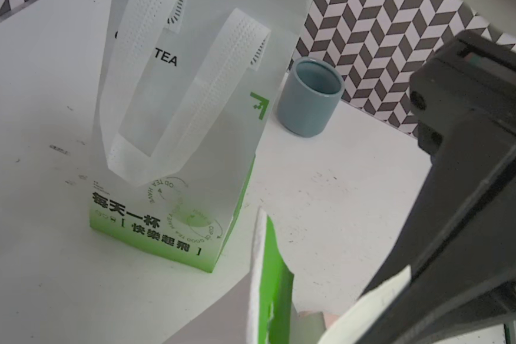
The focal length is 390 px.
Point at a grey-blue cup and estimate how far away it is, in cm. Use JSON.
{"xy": [312, 90], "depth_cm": 55.5}
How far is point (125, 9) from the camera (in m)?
0.242
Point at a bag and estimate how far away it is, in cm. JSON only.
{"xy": [209, 2], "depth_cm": 24.3}
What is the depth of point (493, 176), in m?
0.110
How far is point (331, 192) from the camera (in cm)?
50.6
